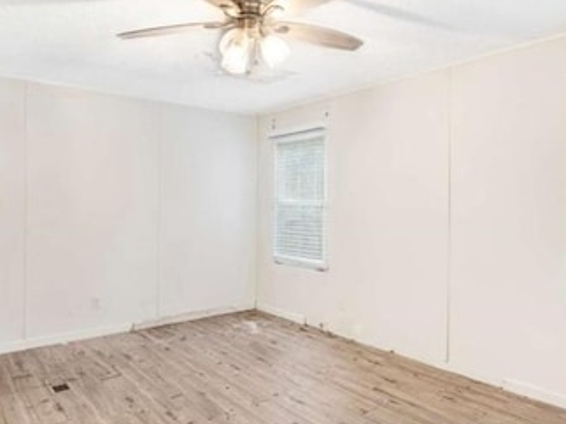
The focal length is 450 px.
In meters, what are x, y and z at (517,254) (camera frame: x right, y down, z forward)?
(1.62, 0.29, 3.26)

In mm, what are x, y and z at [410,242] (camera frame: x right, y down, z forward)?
(1067, 256, 3896)

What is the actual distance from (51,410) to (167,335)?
1634 mm

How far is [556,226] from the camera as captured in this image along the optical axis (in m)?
3.06

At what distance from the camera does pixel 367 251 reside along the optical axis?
167 inches

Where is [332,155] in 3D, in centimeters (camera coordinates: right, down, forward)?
(47, -58, 454)

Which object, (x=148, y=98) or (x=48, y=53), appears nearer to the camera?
(x=48, y=53)

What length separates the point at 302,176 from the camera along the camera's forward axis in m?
4.98

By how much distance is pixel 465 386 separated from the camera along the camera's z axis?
3.36 m

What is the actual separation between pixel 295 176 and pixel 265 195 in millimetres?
526

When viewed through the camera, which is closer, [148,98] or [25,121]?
[25,121]

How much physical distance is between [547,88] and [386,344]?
2.38 meters

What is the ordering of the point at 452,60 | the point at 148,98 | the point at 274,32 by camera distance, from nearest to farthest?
the point at 274,32 < the point at 452,60 < the point at 148,98

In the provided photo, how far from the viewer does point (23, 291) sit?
384cm

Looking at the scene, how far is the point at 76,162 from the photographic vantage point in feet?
13.6

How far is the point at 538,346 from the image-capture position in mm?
3153

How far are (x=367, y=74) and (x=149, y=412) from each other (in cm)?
307

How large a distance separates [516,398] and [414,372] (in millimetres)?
694

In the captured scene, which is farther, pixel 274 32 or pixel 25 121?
pixel 25 121

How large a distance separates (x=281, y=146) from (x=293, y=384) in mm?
2804

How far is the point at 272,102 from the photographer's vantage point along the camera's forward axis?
4.83 metres

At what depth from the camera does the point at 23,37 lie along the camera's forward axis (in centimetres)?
279

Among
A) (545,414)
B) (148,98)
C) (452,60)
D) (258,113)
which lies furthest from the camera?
(258,113)
